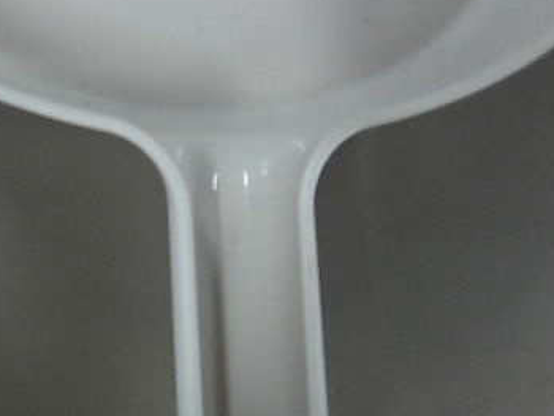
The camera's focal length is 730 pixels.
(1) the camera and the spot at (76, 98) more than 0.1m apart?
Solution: yes
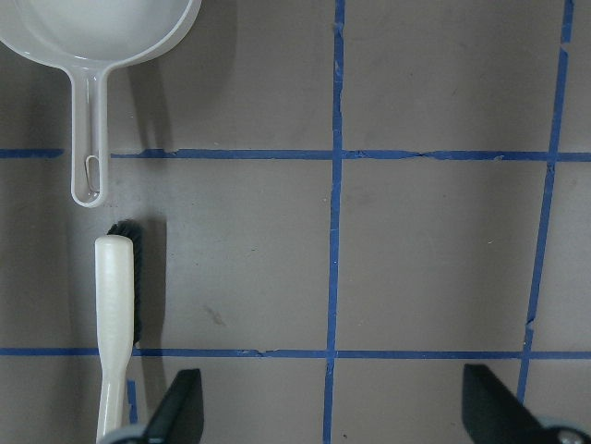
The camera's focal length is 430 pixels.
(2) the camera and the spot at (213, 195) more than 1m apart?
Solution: no
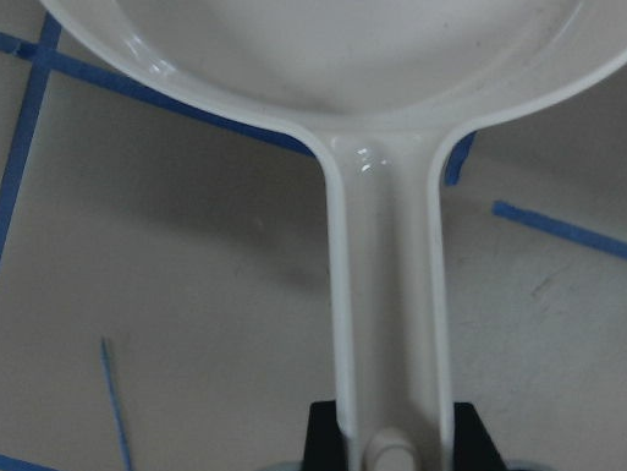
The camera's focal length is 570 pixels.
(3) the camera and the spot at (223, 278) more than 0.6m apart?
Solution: no
